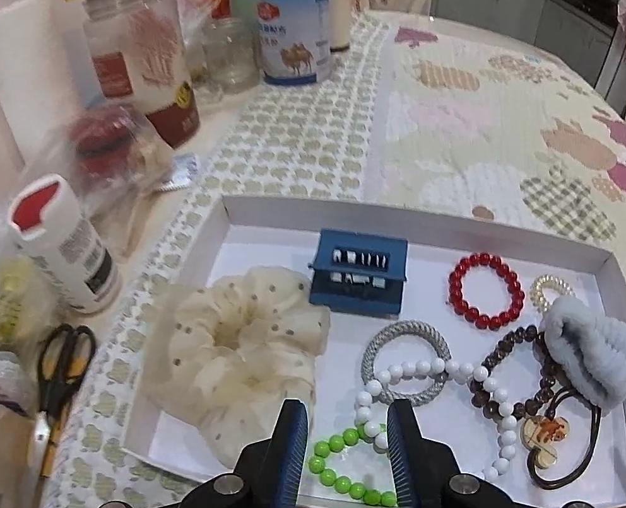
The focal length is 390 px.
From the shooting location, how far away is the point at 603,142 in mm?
448

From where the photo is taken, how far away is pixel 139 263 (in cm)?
31.5

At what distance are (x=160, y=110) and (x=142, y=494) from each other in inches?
14.67

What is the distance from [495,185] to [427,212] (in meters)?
0.131

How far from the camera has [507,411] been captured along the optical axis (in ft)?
0.653

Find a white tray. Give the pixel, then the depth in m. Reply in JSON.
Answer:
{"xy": [588, 273], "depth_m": 0.283}

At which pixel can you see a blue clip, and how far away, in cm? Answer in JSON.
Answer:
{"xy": [358, 273], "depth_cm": 25.2}

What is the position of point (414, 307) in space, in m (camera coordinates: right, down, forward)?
(0.072, 0.037, 0.268)

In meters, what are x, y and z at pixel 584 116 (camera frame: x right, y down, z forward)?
(0.434, -0.248, 0.498)

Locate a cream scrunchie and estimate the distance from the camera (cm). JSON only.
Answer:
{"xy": [235, 348], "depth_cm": 22.2}

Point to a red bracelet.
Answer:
[486, 288]

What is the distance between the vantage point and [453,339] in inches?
9.79

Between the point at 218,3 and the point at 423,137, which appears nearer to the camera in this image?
the point at 423,137

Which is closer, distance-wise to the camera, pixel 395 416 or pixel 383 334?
pixel 395 416

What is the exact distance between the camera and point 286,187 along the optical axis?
0.364 meters

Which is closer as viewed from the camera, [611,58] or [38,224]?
[38,224]

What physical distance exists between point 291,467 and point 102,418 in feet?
0.651

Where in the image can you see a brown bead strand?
[507, 367]

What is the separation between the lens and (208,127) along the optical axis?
0.460 metres

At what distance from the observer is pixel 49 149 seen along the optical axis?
28.6 cm

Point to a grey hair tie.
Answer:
(404, 355)

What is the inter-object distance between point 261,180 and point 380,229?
0.135 meters

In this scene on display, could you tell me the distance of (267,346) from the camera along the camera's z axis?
0.224m
